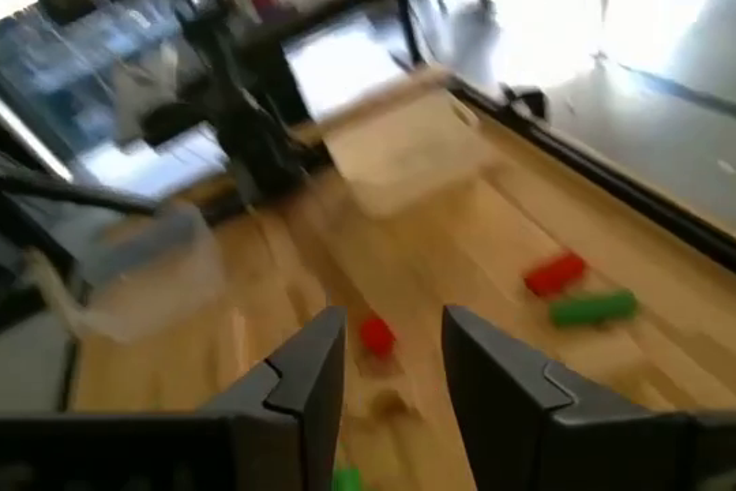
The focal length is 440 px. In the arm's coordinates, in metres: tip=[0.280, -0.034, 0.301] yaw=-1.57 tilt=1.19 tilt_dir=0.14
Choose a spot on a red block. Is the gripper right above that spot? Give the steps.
Red block: pixel (545, 280)
Going straight down, the gripper lands: below the image
Gap right in the image ≈ 0.093 m
Gap up in the image ≈ 0.244 m
Image right, in the arm's axes = (cos(yaw), sin(yaw)) = (cos(-1.57), sin(-1.57)) = (0.001, -1.000)
Image up, in the arm's axes = (-sin(yaw), cos(yaw)) = (1.000, 0.001)
Move = gap right × image right + gap up × image up = 0.093 × (0.001, -1.000) + 0.244 × (1.000, 0.001) = (0.244, -0.093) m
New position = tip + move = (0.280, -0.034) + (0.244, -0.093) = (0.524, -0.127) m
Distance to move = √(0.244² + (-0.093)²) = 0.261 m
Lined up (within 0.02 m)? 0.261 ≥ 0.02, so no
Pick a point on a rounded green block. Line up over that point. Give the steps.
Rounded green block: pixel (590, 308)
Going straight down, the gripper lands: below the image
Gap right in the image ≈ 0.122 m
Gap up in the image ≈ 0.200 m
Image right, in the arm's axes = (cos(yaw), sin(yaw)) = (cos(-1.57), sin(-1.57)) = (0.001, -1.000)
Image up, in the arm's axes = (-sin(yaw), cos(yaw)) = (1.000, 0.001)
Move = gap right × image right + gap up × image up = 0.122 × (0.001, -1.000) + 0.200 × (1.000, 0.001) = (0.200, -0.122) m
New position = tip + move = (0.280, -0.034) + (0.200, -0.122) = (0.480, -0.156) m
Distance to move = √(0.200² + (-0.122)²) = 0.234 m
Already lined up (within 0.02 m)? 0.234 ≥ 0.02, so no
